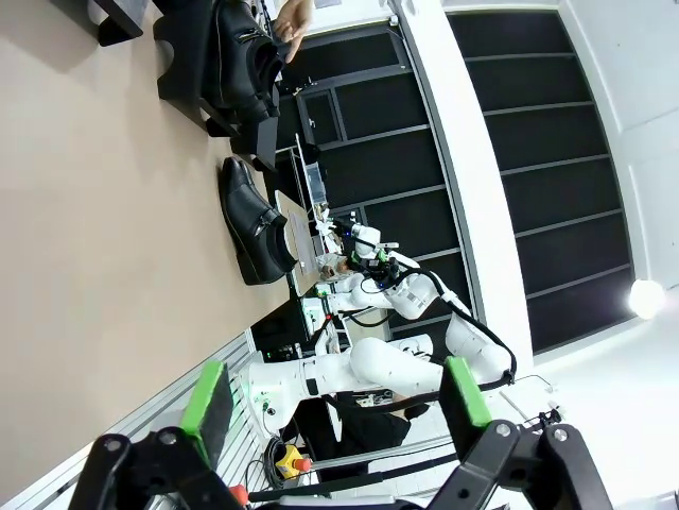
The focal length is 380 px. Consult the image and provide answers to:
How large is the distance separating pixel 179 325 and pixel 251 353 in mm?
684

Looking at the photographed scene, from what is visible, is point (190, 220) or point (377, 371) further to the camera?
point (377, 371)

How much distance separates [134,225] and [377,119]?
4771 millimetres

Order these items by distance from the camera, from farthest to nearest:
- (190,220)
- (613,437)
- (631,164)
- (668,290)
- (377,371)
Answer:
(631,164), (668,290), (613,437), (377,371), (190,220)

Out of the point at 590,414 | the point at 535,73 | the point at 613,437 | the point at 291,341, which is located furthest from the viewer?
the point at 535,73

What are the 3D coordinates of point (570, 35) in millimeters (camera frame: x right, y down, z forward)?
(3316, -3223, 4110)

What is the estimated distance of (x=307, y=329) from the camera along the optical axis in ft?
6.84

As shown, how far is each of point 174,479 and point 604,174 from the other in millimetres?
5515

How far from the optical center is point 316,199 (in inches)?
185.58

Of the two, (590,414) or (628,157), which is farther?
(628,157)

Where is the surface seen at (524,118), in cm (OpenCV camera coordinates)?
(235.1, -180.0, 424.1)

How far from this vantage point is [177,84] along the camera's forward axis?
50.9cm

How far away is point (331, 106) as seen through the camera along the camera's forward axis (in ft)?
15.78

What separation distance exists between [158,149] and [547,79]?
5323 mm

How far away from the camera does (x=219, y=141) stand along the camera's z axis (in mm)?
789

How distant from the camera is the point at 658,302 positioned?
3345 mm

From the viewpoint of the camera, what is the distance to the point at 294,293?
2028 mm

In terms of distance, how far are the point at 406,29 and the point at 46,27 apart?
5.24 metres

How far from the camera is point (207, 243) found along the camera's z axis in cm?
61.5

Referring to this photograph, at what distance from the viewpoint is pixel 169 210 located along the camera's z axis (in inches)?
19.41

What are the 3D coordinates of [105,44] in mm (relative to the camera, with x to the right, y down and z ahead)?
(-274, -254, 341)

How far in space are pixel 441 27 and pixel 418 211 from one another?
8.288 ft

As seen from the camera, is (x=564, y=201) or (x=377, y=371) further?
(x=564, y=201)
